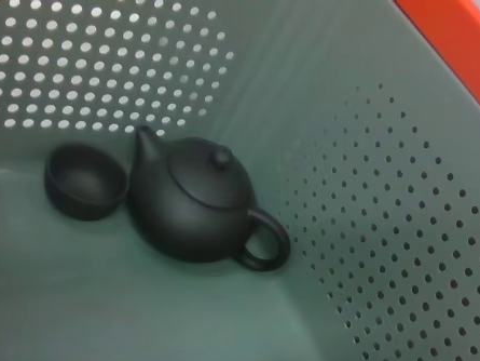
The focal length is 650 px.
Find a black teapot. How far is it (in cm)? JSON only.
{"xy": [192, 199], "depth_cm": 35.5}
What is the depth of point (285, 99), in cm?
38.0
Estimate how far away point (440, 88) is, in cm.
30.3
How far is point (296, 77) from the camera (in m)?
0.37
